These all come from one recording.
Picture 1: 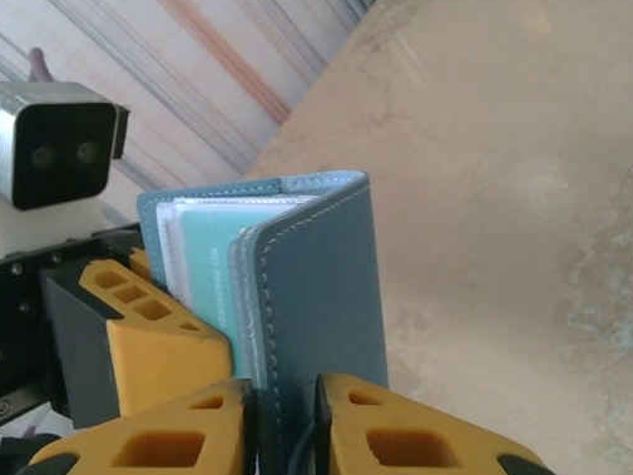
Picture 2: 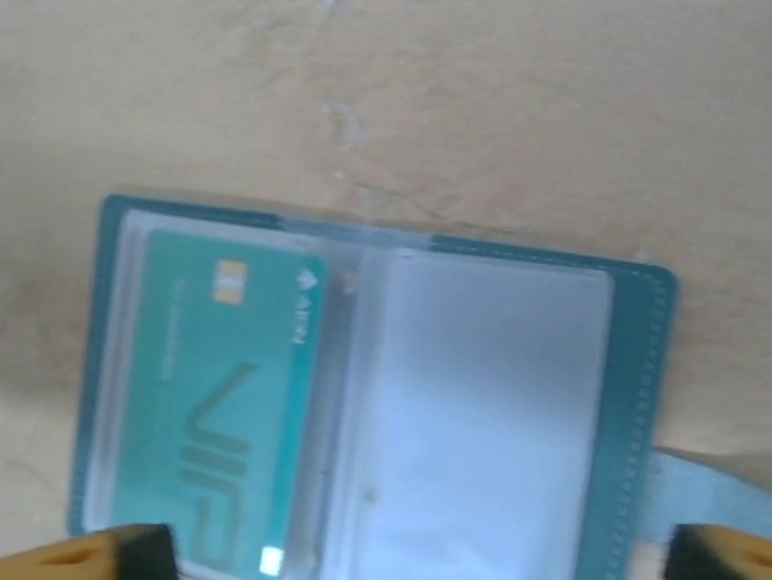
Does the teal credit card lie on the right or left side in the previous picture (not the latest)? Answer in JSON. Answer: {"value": "left"}
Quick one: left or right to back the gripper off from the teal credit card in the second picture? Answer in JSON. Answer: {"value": "right"}
